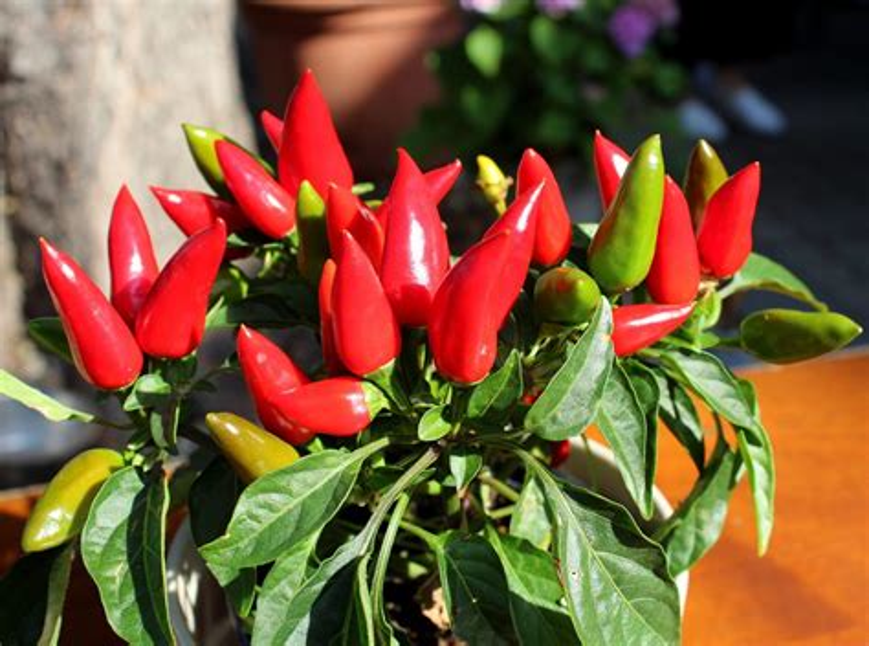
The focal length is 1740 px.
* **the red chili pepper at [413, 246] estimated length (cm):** 4.4
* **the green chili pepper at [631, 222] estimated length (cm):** 4.1
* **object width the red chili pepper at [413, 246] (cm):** 1.6
